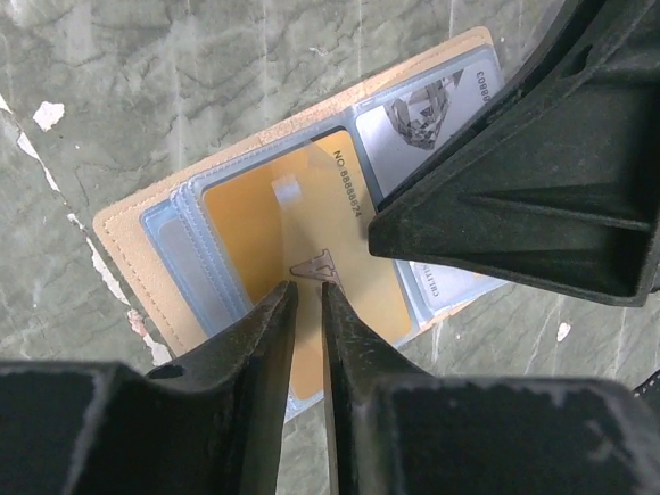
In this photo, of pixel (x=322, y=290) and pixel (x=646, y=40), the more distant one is pixel (x=322, y=290).
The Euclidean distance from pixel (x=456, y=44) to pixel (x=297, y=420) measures 6.4 inches.
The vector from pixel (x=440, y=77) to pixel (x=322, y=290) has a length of 3.7 inches.
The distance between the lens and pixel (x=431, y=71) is 6.7 inches.
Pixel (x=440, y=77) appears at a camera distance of 6.8 inches.
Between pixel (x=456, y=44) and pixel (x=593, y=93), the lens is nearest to pixel (x=593, y=93).
